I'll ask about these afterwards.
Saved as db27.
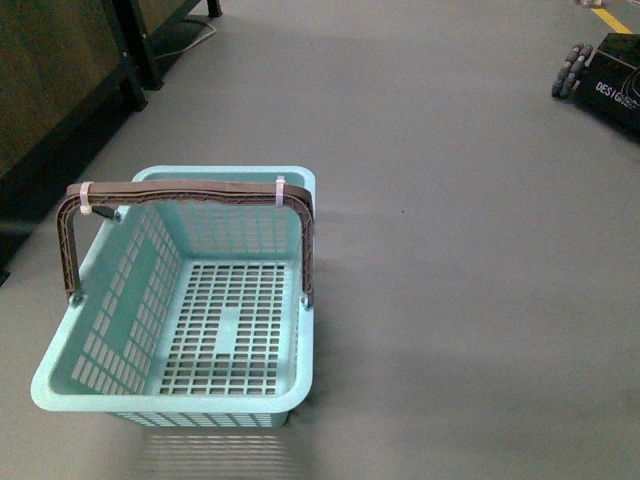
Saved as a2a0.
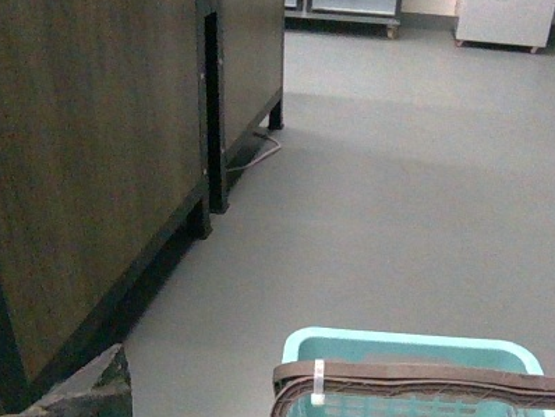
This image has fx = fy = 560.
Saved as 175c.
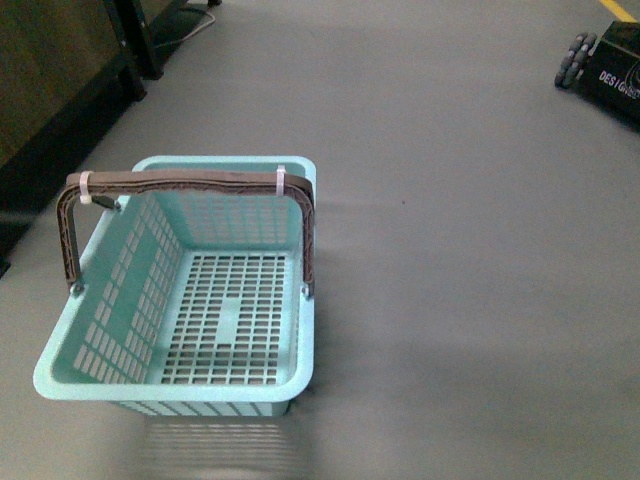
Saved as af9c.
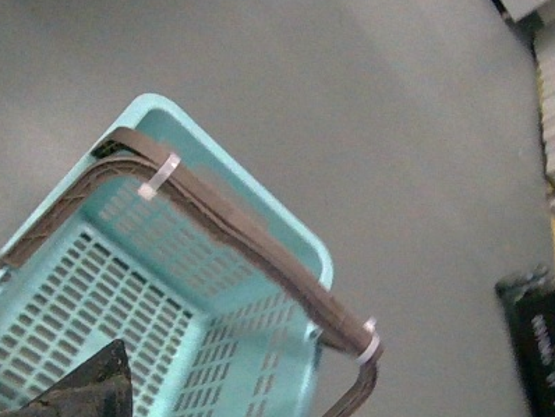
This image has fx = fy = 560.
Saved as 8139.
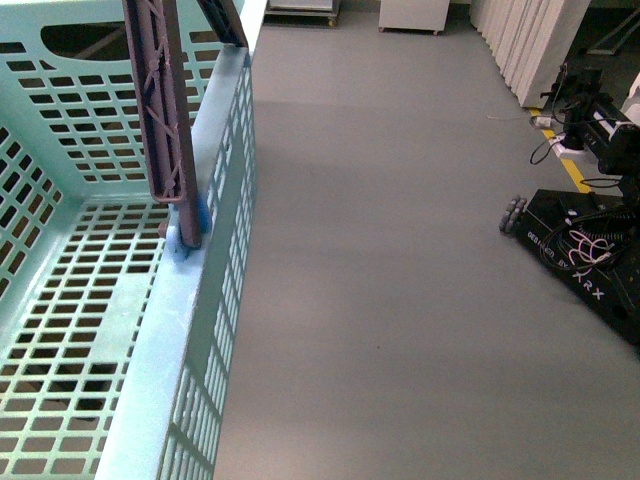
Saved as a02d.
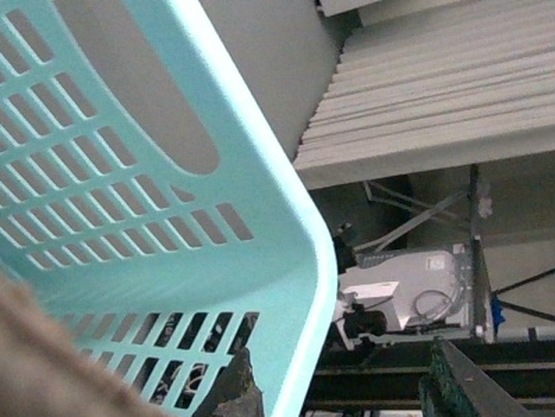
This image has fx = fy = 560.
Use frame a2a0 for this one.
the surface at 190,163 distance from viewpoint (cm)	110.2
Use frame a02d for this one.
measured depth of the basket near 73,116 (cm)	25.2
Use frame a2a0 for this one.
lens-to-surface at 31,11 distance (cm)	60.9
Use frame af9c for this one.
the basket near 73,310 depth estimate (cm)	61.8
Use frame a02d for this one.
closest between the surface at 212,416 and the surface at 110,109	surface at 212,416
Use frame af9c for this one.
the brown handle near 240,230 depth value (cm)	38.3
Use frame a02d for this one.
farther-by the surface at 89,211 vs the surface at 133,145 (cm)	3.8
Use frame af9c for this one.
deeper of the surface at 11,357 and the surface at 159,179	surface at 11,357
